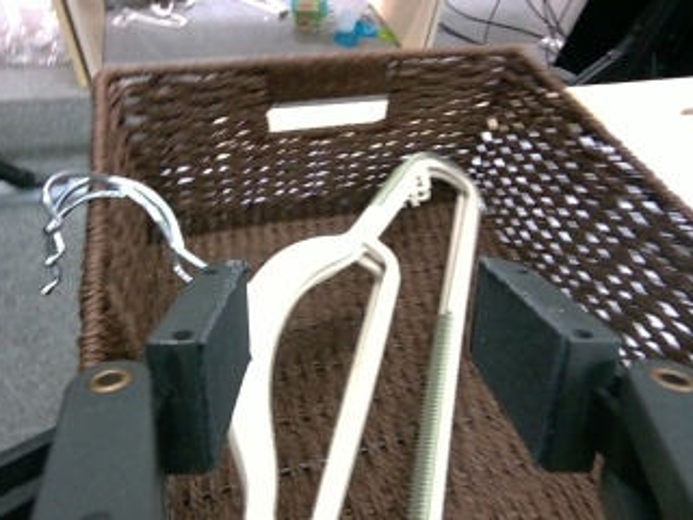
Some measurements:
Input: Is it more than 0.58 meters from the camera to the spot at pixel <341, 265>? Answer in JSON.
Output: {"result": false}
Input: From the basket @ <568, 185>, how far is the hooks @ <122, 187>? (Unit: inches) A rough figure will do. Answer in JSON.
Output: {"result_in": 10}
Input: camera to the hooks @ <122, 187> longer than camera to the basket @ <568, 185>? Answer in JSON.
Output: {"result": false}
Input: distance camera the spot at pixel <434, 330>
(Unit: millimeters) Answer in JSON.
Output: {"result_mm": 302}
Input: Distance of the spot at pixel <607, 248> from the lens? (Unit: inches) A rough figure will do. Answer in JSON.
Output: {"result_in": 10}
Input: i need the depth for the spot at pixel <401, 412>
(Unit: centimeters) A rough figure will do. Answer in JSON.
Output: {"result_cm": 27}
